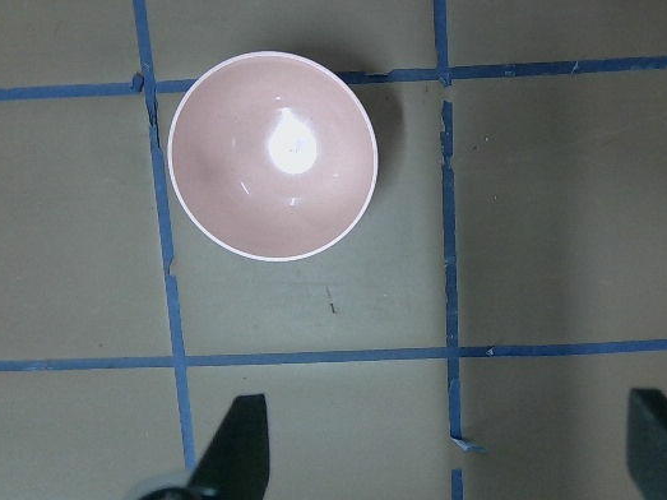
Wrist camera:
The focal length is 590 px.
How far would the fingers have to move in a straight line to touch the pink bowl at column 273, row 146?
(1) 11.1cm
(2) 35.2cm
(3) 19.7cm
(2)

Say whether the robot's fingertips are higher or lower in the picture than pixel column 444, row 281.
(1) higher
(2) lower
(2)

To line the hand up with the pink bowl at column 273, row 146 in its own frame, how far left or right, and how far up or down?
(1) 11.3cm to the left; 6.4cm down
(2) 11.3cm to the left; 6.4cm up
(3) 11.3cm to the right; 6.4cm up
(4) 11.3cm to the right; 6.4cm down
(2)

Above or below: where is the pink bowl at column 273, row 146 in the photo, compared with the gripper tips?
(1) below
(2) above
(2)

